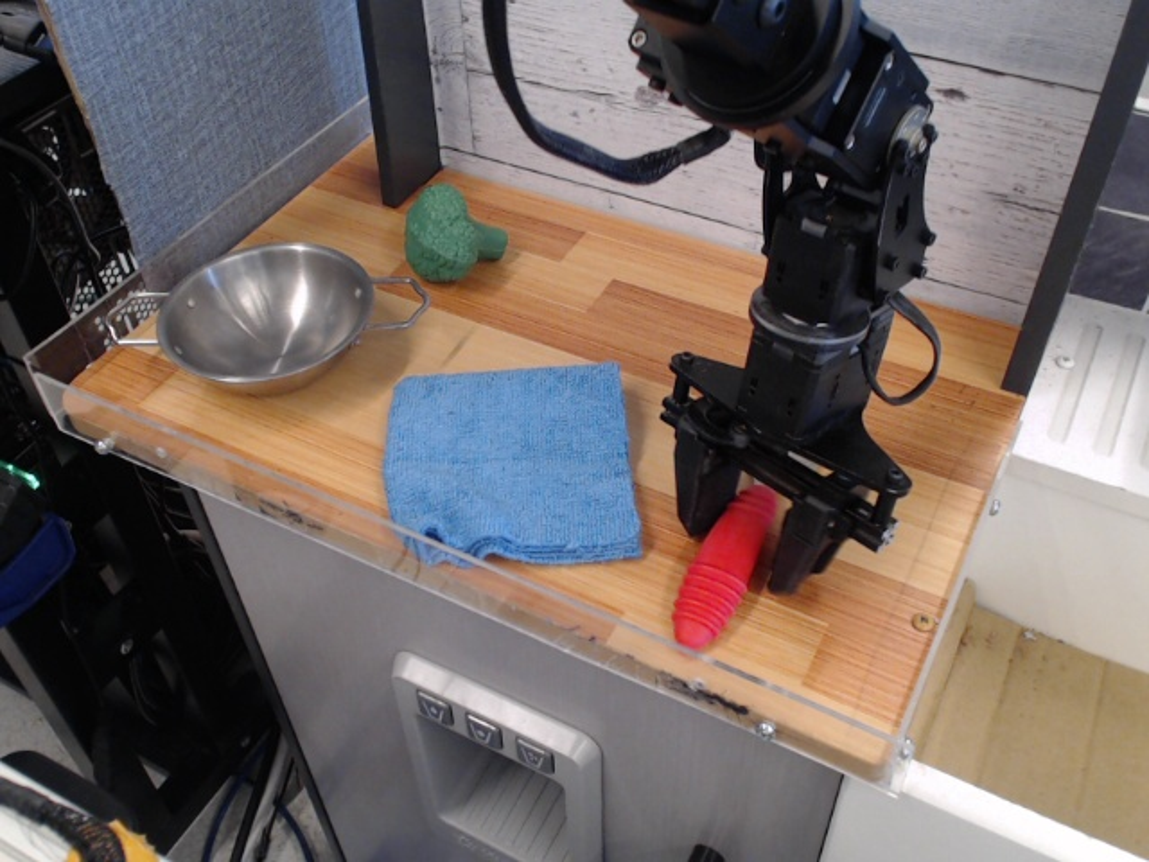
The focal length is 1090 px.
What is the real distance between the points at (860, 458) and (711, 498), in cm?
7.3
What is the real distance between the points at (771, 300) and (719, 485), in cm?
9.3
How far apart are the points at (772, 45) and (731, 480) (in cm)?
21.7
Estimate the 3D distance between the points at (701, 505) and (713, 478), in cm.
1.2
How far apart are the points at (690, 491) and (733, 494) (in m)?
0.028
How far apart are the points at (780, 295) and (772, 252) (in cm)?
1.5
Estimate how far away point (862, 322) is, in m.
0.361
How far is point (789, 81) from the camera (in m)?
0.254
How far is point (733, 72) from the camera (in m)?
0.260
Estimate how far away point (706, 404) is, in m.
0.415
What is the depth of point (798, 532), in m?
0.388
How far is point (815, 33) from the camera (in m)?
0.251
